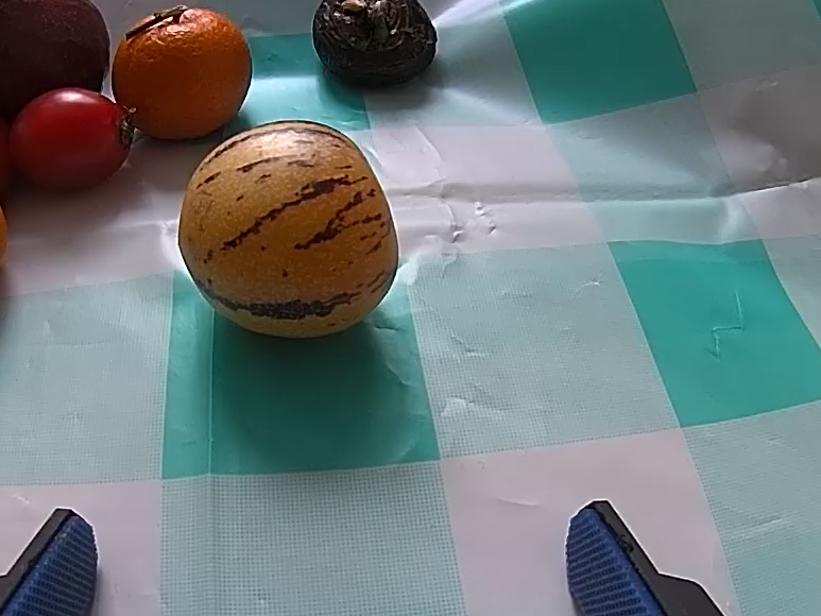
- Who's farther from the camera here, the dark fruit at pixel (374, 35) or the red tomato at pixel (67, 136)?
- The dark fruit is farther.
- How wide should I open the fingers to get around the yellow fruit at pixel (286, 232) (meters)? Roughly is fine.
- I'd say 0.04 meters.
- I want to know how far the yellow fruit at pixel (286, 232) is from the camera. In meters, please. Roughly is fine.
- Maybe 0.12 meters.
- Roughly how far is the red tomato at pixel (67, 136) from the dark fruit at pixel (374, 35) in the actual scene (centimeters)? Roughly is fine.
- Around 10 centimeters.
